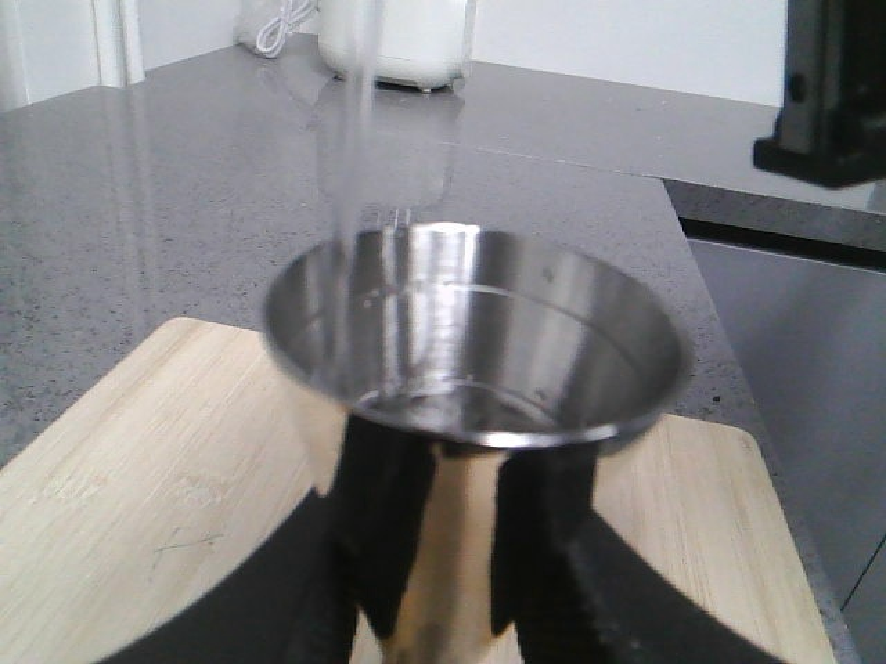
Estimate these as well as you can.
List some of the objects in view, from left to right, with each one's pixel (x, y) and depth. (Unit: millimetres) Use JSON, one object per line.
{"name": "wooden cutting board", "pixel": [164, 477], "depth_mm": 242}
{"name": "white kitchen appliance", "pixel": [424, 44], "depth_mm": 908}

